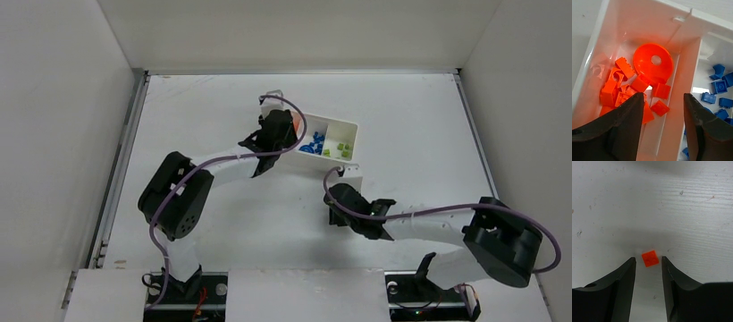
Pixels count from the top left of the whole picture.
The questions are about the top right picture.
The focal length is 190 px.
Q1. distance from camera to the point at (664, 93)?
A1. The camera is 22.2 cm from the point at (664, 93).

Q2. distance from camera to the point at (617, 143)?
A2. The camera is 8.2 cm from the point at (617, 143).

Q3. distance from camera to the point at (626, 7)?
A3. The camera is 16.4 cm from the point at (626, 7).

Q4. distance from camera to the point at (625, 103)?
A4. The camera is 12.1 cm from the point at (625, 103).

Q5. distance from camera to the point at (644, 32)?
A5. The camera is 20.1 cm from the point at (644, 32).

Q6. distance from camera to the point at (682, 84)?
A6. The camera is 19.2 cm from the point at (682, 84).

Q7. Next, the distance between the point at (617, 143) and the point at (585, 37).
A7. Just about 17.4 cm.

